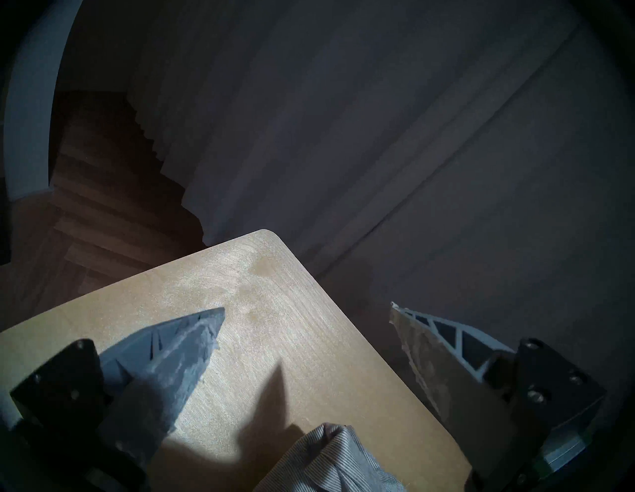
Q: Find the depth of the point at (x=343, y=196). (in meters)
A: Approximately 0.816 m.
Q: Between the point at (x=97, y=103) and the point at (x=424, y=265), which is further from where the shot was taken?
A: Looks like the point at (x=97, y=103).
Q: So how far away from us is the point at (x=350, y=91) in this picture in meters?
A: 0.713 m, roughly.
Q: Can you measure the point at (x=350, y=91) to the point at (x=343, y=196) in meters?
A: I'd say 0.327 m.
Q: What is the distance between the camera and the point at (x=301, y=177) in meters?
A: About 0.879 m.
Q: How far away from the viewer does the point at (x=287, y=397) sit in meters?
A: The point at (x=287, y=397) sits about 0.192 m away.
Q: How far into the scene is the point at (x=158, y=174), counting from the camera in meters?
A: About 1.251 m.
